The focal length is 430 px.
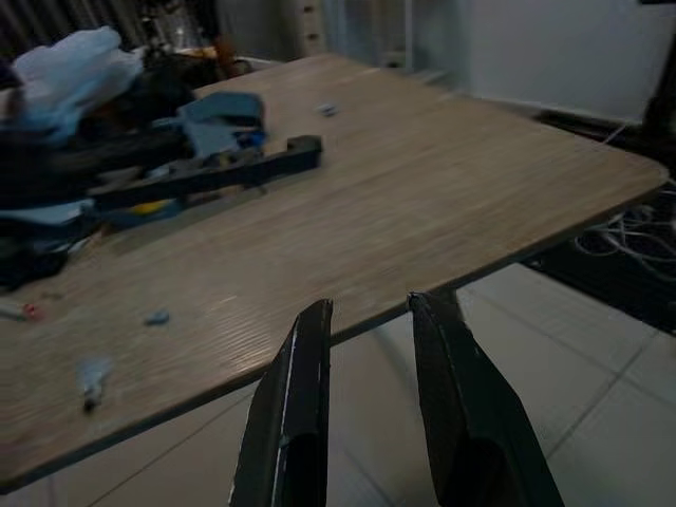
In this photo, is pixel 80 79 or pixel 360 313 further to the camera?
pixel 80 79

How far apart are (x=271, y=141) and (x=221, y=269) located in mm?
220

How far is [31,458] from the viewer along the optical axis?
193 mm

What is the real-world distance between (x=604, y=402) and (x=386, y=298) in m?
0.925

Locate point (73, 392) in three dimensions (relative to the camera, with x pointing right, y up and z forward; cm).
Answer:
(-13.9, -7.5, 22.1)

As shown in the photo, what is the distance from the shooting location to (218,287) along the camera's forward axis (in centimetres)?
27.2

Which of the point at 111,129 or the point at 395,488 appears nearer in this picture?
the point at 111,129

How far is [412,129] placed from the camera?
1.413 feet

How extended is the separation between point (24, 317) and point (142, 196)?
12.4cm

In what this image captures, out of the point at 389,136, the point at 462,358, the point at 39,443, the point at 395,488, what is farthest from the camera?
the point at 395,488

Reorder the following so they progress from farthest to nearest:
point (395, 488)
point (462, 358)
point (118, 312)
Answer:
point (395, 488), point (118, 312), point (462, 358)

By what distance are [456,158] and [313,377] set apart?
12.67 inches

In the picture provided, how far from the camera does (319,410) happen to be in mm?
70

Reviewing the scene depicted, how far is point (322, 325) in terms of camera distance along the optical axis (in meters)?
0.090

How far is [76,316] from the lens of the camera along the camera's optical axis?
0.275 meters

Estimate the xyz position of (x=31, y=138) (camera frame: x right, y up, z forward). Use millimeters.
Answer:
(-308, 110, 421)

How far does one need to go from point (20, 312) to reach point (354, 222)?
240 mm

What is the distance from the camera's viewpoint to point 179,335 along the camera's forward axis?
24.2 cm

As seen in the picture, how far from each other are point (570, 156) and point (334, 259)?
0.210 m

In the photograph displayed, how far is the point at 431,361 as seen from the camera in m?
0.087

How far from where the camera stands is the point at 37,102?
16.60 inches

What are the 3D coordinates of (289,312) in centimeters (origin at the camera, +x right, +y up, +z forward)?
(-2.8, -3.6, 24.1)

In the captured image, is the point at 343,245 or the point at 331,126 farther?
the point at 331,126
